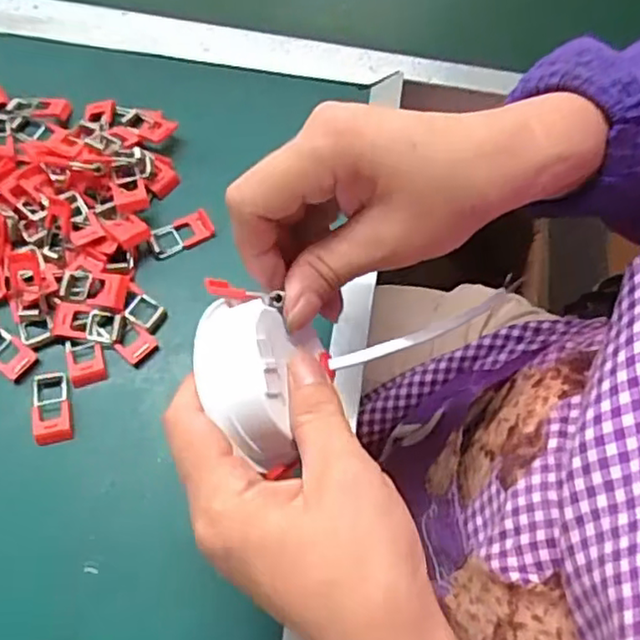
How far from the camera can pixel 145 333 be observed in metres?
0.354

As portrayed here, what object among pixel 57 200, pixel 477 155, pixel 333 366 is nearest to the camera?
pixel 477 155

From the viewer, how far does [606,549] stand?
0.250m

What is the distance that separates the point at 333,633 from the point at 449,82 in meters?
0.375

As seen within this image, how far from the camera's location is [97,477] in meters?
0.321

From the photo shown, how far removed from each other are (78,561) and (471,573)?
195 mm

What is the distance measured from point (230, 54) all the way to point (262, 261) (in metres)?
0.247

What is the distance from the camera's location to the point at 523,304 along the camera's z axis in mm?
552

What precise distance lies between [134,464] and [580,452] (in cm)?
20.7

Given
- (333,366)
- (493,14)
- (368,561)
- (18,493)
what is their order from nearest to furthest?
(368,561)
(333,366)
(18,493)
(493,14)

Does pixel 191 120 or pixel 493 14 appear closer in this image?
pixel 191 120

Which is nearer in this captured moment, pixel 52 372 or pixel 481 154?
pixel 481 154

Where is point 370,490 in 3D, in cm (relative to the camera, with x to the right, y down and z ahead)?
(1.7, 5.7, 22.0)

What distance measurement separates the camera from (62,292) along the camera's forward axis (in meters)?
0.358

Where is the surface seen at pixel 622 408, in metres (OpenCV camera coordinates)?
(0.120, 0.035, 0.261)

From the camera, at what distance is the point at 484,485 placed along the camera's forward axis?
1.189 feet

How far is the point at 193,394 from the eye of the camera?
23.9cm

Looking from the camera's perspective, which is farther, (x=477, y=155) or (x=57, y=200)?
(x=57, y=200)

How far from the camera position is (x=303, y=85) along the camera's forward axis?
17.17 inches

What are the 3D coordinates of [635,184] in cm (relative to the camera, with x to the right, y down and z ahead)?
(13.8, -5.9, 28.7)

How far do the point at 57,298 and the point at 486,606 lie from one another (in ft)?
0.898

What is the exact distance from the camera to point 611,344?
28.1 centimetres

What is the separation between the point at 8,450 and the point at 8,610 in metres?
0.073
